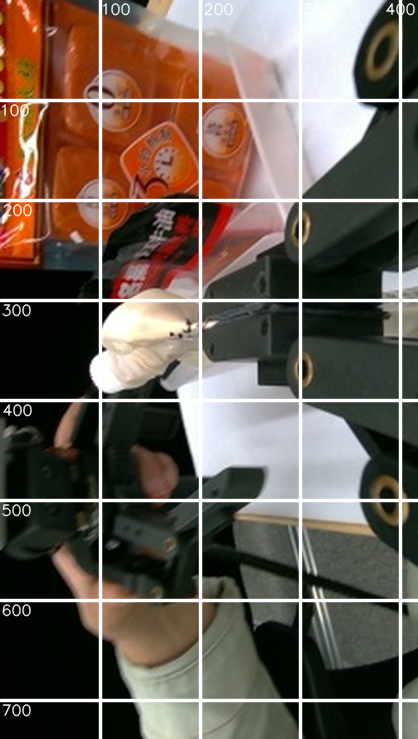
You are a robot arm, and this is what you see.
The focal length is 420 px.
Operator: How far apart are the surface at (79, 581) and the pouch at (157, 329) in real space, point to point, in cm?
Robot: 17.5 cm
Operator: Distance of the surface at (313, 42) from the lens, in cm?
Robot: 27.5 cm
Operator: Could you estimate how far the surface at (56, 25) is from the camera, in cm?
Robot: 24.4 cm
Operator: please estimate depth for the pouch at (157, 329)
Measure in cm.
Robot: 13.4 cm
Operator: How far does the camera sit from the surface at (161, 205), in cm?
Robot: 22.9 cm
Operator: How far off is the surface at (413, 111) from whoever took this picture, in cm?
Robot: 4.8 cm
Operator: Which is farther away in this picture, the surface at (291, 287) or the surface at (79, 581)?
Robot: the surface at (79, 581)
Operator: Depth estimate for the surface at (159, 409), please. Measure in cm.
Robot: 23.9 cm
